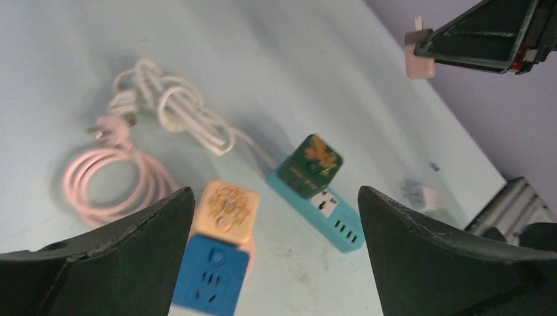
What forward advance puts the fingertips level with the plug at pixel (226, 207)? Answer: 5.9 cm
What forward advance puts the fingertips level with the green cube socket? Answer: 12.0 cm
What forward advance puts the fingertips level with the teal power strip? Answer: 10.9 cm
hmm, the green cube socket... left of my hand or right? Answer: Right
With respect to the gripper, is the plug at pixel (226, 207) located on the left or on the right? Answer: Left
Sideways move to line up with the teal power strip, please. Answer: Right 6.6 cm
